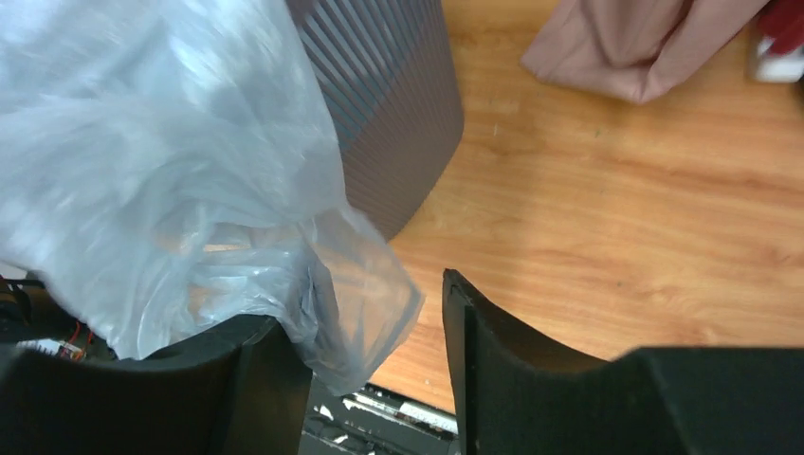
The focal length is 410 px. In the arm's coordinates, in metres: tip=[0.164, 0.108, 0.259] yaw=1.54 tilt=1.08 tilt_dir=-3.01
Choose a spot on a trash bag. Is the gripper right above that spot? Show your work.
Trash bag: pixel (182, 225)
Where the gripper would land: (472, 293)
Error right in the image ~ -0.046 m
Error up in the image ~ 0.014 m
Image right, in the arm's axes = (cos(yaw), sin(yaw)) = (cos(1.54), sin(1.54)) = (0.031, 1.000)
Image up, in the arm's axes = (-sin(yaw), cos(yaw)) = (-1.000, 0.031)
Move = error right * image right + error up * image up = -0.046 * (0.031, 1.000) + 0.014 * (-1.000, 0.031) = (-0.015, -0.046) m
New position = tip + move = (0.164, 0.108) + (-0.015, -0.046) = (0.149, 0.062) m
Length of the move = sqrt((-0.015)**2 + (-0.046)**2) = 0.048 m
Lined up (within 0.02 m)? 0.048 >= 0.02, so no
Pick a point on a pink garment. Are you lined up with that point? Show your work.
Pink garment: pixel (618, 47)
Where the gripper would land: (472, 293)
Error right in the image ~ 0.131 m
Error up in the image ~ 0.189 m
Image right, in the arm's axes = (cos(yaw), sin(yaw)) = (cos(1.54), sin(1.54)) = (0.031, 1.000)
Image up, in the arm's axes = (-sin(yaw), cos(yaw)) = (-1.000, 0.031)
Move = error right * image right + error up * image up = 0.131 * (0.031, 1.000) + 0.189 * (-1.000, 0.031) = (-0.185, 0.137) m
New position = tip + move = (0.164, 0.108) + (-0.185, 0.137) = (-0.021, 0.245) m
Length of the move = sqrt((-0.185)**2 + 0.137**2) = 0.230 m
Lined up (within 0.02 m)? 0.230 >= 0.02, so no
